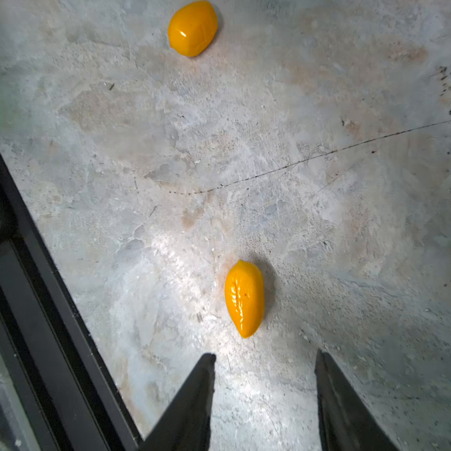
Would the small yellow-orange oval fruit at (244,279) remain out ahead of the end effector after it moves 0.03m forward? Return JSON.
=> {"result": true}
